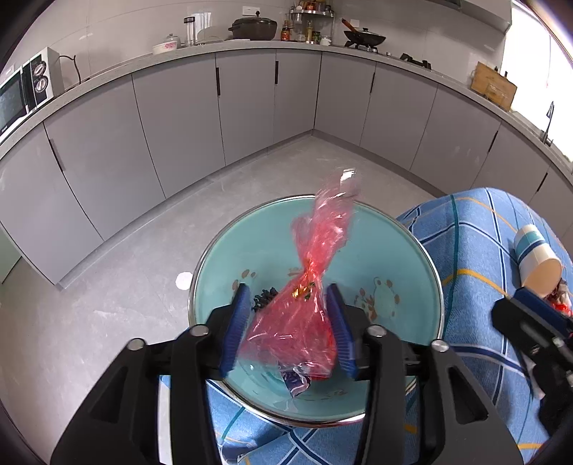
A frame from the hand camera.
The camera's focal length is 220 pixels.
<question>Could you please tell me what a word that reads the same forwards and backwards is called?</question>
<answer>It is called a palindrome.</answer>
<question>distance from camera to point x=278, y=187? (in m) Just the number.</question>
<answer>1.229</answer>
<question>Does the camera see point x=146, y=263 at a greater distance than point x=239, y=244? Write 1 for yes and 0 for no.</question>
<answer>1</answer>
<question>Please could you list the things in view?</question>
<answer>A teal bowl, a red see-through wrapper, a blue striped cloth, black gripper fingers, grey cabinets, dark pans, a cutting board and a microwave-like appliance.</answer>
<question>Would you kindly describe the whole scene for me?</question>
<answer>The view looks down past black gripper fingers at a wide, pale teal bowl resting partly on a blue striped cloth, with a crumpled red wrapper in front of it. Grey cabinets curve around the background, with cookware and other kitchen items along the countertop. A few more objects sit on the cloth at the right edge.</answer>
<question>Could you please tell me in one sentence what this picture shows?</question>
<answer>A black gripper is held over a pale teal bowl, with a crumpled, see-through red wrapper in front of it, in a kitchen with grey cabinets.</answer>
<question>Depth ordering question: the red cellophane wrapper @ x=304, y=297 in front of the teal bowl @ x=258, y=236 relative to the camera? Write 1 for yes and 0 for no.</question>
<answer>1</answer>
